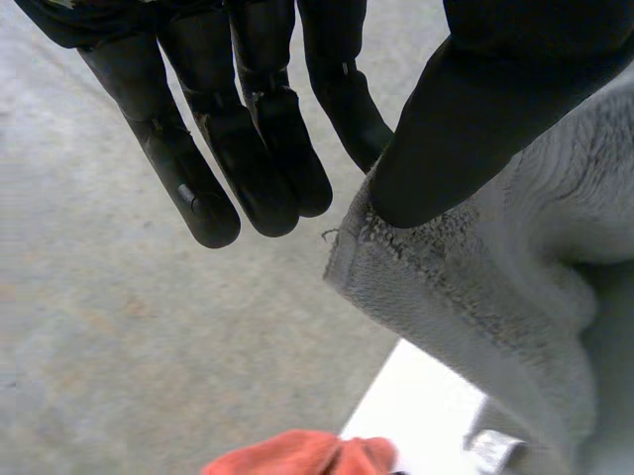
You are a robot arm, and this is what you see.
How far from the camera would you say the surface at 165,323 is? Roughly is fine. Write numbers in words.
twenty-five inches

how far is the surface at 165,323 from the surface at 132,150 in real life
Roughly is fine. Write numbers in words.
twelve inches

Given the surface at 396,96 and the surface at 129,192, return the one farther from the camera.
the surface at 396,96

please estimate depth for the surface at 132,150
Roughly is fine. Write numbers in words.
twenty-seven inches

What's the depth to the surface at 366,317? Roughly is fine. Write numbers in words.
twenty-eight inches

Need depth of the surface at 159,394 from the camera. Roughly is fine. Write numbers in words.
twenty-five inches

What depth would a depth sensor at the camera report for the surface at 80,238? Roughly is fine. Write numbers in words.
twenty-five inches

